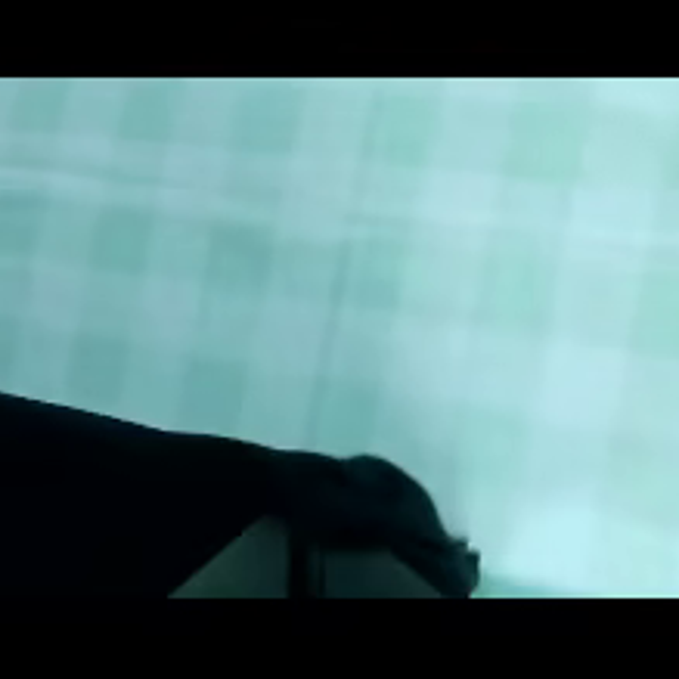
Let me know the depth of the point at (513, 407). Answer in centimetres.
~37.4 centimetres

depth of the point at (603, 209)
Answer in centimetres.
~37.3 centimetres

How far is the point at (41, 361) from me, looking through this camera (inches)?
~16.5 inches

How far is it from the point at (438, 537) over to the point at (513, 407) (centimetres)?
~7.8 centimetres

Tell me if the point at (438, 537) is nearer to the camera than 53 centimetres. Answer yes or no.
Yes

